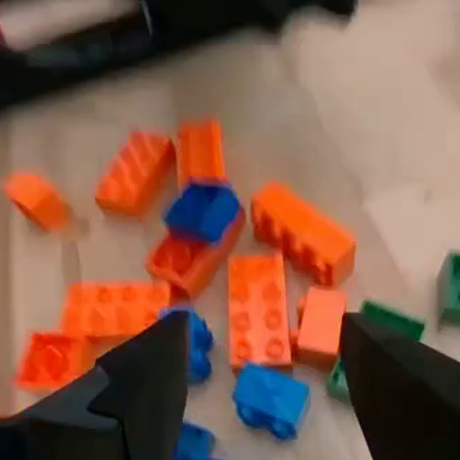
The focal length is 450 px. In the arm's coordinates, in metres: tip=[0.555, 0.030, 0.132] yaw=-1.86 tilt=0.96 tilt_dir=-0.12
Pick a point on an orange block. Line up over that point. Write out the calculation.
Orange block: pixel (291, 227)
Where the gripper would land: (309, 427)
Offset right in the picture: about 0.002 m
Offset up in the picture: about 0.099 m
Picture right, in the arm's axes = (cos(yaw), sin(yaw)) = (cos(-1.86), sin(-1.86)) = (-0.285, -0.958)
Picture up, in the arm's axes = (-sin(yaw), cos(yaw)) = (0.958, -0.285)
Move = offset right * picture right + offset up * picture up = 0.002 * (-0.285, -0.958) + 0.099 * (0.958, -0.285) = (0.094, -0.030) m
Target = tip + move = (0.555, 0.030) + (0.094, -0.030) = (0.649, 0.000) m
Length of the move = sqrt(0.094^2 + (-0.030)^2) = 0.099 m
Already lined up (within 0.02 m)? 0.099 >= 0.02, so no
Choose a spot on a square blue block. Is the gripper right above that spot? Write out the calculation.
Square blue block: pixel (201, 214)
Where the gripper would land: (309, 427)
Offset right in the picture: about -0.046 m
Offset up in the picture: about 0.106 m
Picture right, in the arm's axes = (cos(yaw), sin(yaw)) = (cos(-1.86), sin(-1.86)) = (-0.285, -0.958)
Picture up, in the arm's axes = (-sin(yaw), cos(yaw)) = (0.958, -0.285)
Move = offset right * picture right + offset up * picture up = -0.046 * (-0.285, -0.958) + 0.106 * (0.958, -0.285) = (0.115, 0.014) m
Target = tip + move = (0.555, 0.030) + (0.115, 0.014) = (0.670, 0.044) m
Length of the move = sqrt(0.115^2 + 0.014^2) = 0.116 m
Lined up (within 0.02 m)? 0.116 >= 0.02, so no
